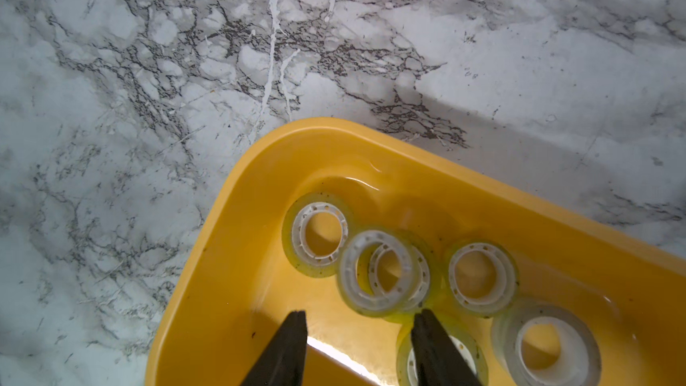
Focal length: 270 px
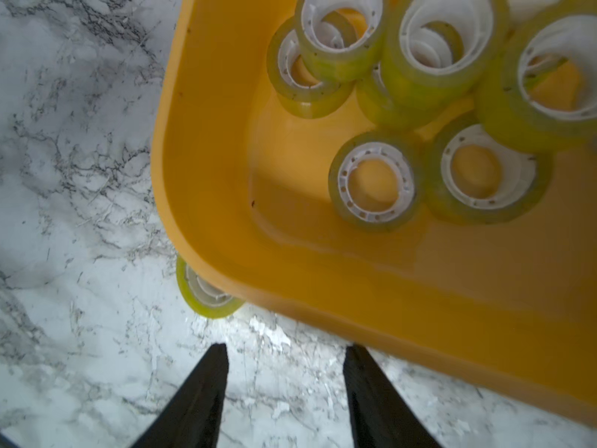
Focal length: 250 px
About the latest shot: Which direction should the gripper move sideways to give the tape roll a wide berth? left
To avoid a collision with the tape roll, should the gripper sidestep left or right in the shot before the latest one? left
